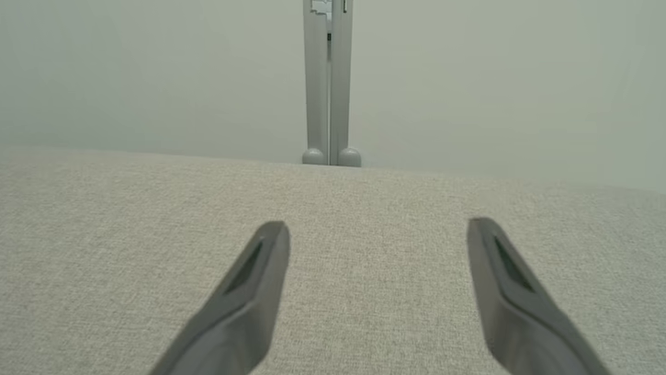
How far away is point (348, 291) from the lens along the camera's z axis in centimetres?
27.7

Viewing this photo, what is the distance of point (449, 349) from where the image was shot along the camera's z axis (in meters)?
0.240

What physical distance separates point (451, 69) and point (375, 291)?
0.529m

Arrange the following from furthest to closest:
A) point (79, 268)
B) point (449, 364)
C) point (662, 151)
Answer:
point (662, 151), point (79, 268), point (449, 364)

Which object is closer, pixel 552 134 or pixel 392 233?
pixel 392 233

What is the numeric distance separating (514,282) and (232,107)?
2.372 ft

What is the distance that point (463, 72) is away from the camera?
2.340 ft

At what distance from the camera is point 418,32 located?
692 millimetres

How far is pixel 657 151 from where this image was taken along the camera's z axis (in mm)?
751

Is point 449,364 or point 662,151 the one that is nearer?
point 449,364

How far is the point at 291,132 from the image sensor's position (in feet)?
2.559

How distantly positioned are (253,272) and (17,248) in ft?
0.981

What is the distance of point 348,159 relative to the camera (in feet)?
2.587

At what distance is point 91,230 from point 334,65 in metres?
0.484

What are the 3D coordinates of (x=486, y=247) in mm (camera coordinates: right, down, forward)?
(34, 13, 97)

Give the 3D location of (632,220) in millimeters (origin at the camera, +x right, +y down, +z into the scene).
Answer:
(257, 28, 371)

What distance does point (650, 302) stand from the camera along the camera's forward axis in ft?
0.908

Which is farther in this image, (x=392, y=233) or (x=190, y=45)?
(x=190, y=45)

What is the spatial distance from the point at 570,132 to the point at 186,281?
27.25 inches

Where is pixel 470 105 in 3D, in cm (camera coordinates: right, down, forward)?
(22.7, -13.5, 73.6)

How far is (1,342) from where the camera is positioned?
0.802 feet

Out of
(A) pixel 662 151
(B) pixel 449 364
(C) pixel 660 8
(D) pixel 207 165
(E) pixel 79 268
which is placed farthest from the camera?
(A) pixel 662 151

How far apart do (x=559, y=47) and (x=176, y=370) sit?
0.763 metres
